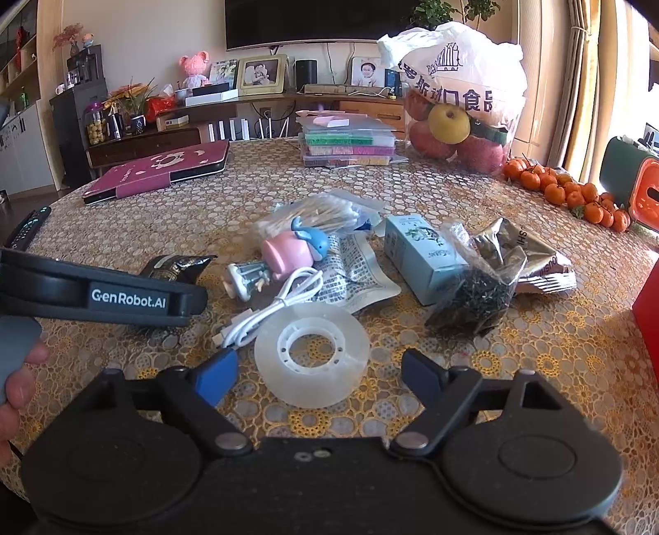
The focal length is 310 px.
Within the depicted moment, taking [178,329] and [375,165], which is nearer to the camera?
[178,329]

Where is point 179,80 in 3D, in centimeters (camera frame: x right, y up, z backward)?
(-101.7, 141.7, -165.7)

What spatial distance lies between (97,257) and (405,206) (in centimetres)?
33.7

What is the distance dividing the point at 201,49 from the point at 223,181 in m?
1.938

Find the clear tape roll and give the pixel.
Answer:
[311, 354]

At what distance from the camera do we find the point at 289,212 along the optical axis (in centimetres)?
24.5

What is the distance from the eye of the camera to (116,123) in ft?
5.521

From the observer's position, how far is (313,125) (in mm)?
429

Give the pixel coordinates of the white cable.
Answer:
(272, 309)

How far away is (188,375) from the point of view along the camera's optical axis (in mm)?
89

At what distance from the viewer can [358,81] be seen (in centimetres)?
154.8

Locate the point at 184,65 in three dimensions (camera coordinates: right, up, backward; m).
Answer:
(-0.945, 1.466, -1.542)

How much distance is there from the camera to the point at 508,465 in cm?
4.3

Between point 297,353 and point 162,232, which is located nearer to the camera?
point 297,353

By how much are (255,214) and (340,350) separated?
0.201m

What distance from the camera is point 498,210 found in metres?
0.325

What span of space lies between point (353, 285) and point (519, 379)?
134 millimetres

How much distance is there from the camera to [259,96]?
1.550m

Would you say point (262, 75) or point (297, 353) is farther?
point (262, 75)
